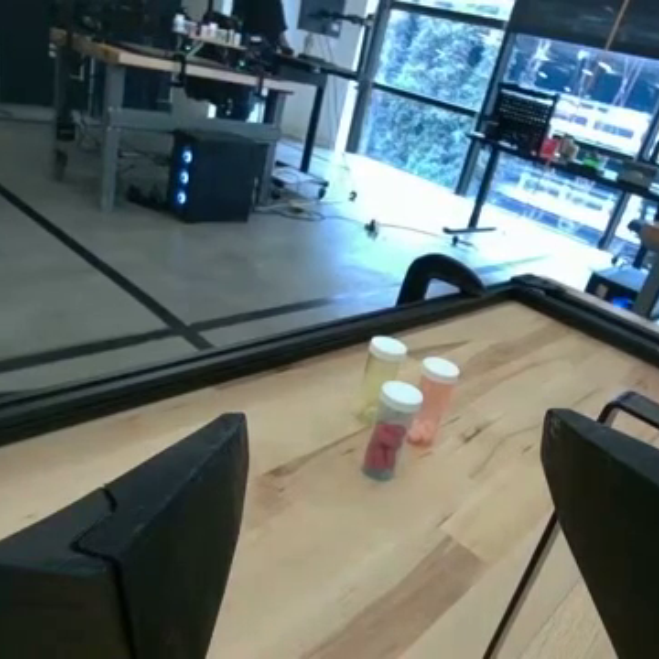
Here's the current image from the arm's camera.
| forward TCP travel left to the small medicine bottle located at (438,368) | 0.29 m |
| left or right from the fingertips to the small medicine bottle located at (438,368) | right |
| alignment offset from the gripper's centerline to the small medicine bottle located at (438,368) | right by 0.06 m, down by 0.11 m |
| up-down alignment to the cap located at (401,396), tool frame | down by 0.11 m |
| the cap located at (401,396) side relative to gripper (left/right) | right |
